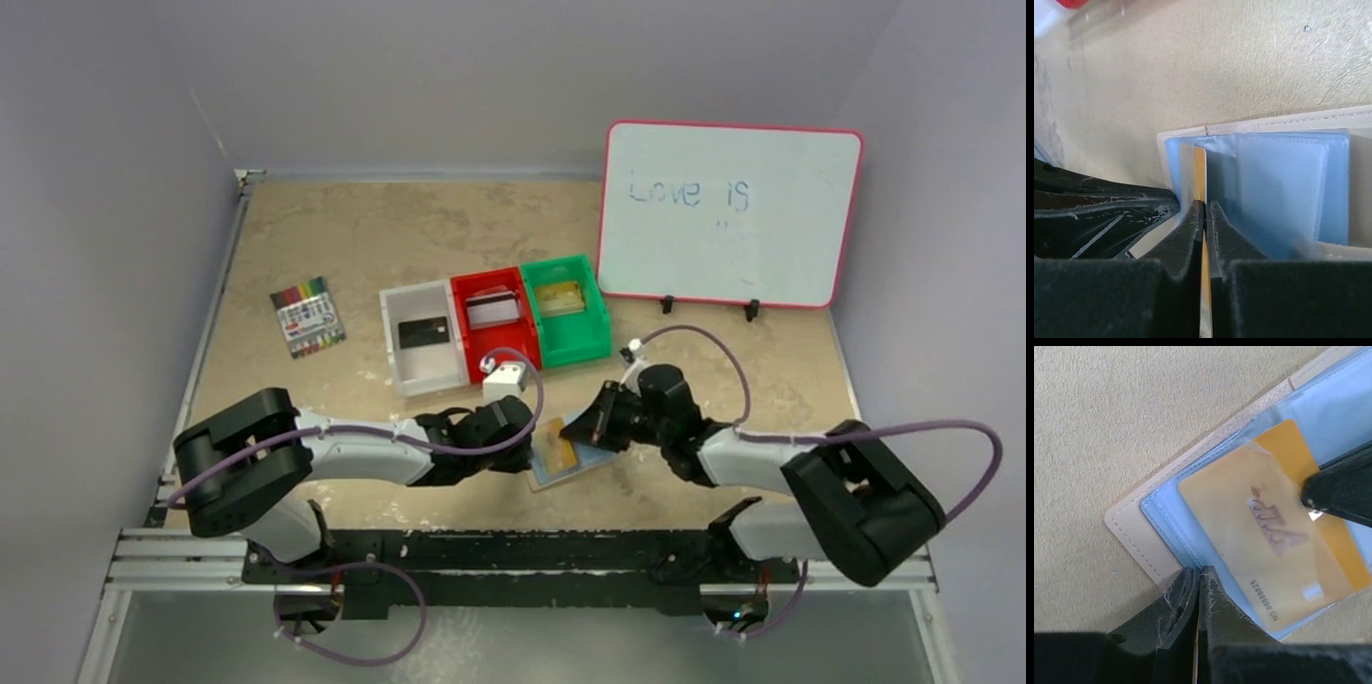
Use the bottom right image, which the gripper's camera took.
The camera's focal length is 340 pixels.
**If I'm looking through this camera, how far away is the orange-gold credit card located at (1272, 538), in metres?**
around 0.146 metres

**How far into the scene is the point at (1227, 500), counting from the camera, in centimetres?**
around 14.2 centimetres

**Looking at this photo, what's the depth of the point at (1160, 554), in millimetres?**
around 148 millimetres

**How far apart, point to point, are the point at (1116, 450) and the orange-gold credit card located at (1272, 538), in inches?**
around 2.9 inches

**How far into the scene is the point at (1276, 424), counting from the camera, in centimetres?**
around 14.8 centimetres

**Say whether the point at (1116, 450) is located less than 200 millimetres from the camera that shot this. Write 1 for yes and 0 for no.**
1

